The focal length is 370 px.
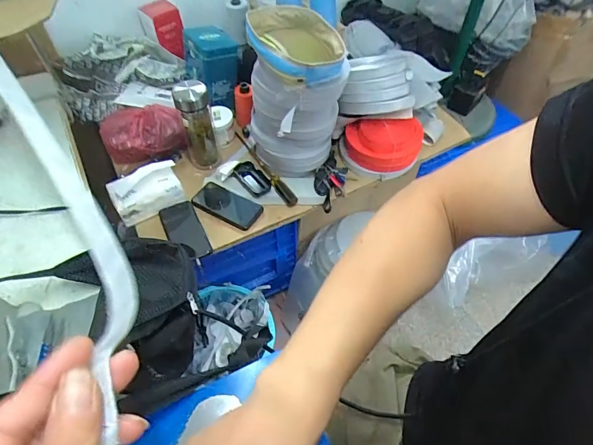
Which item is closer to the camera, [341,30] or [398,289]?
[398,289]

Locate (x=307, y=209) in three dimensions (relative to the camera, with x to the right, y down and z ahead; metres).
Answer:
(0.026, -0.029, 0.868)

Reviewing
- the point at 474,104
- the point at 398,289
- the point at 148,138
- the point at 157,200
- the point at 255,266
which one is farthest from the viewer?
the point at 474,104

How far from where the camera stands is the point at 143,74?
1.005m

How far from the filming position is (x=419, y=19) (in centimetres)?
112.4

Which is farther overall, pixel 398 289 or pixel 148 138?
pixel 148 138

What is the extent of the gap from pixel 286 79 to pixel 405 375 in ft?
1.749

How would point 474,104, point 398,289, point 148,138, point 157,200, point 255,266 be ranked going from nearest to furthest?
point 398,289, point 157,200, point 148,138, point 255,266, point 474,104

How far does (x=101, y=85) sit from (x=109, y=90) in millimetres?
22

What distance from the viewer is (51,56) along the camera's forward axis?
0.952 meters

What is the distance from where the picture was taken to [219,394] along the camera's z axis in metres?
0.358

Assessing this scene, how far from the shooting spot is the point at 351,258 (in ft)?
1.069

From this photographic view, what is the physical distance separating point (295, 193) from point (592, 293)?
0.696 m

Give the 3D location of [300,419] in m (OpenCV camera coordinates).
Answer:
(0.003, 0.138, 0.263)

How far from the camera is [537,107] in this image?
1.286 meters

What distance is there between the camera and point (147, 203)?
812 millimetres

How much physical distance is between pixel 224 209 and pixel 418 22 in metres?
0.799

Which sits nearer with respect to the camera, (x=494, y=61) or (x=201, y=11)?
(x=201, y=11)

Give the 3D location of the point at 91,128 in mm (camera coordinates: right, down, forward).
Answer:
(-549, -253, 1003)

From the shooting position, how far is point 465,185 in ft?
1.076

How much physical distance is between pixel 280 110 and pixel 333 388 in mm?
612

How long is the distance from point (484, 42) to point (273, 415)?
1.290 meters

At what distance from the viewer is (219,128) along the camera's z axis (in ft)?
3.066
